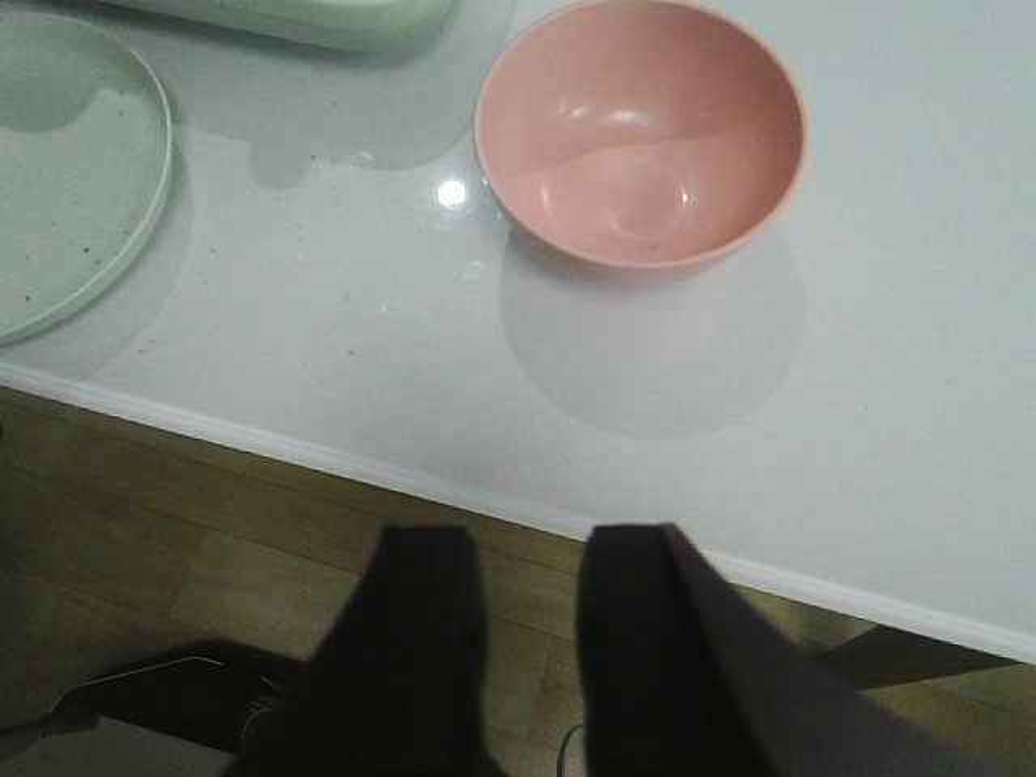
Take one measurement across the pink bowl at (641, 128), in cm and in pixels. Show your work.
True size ≈ 13.2 cm
Edge pixels: (475, 134), (803, 134)
Size in the image = 803 − 475 = 328 px
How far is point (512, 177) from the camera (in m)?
0.359
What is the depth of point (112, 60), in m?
0.398
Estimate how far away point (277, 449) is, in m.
0.338
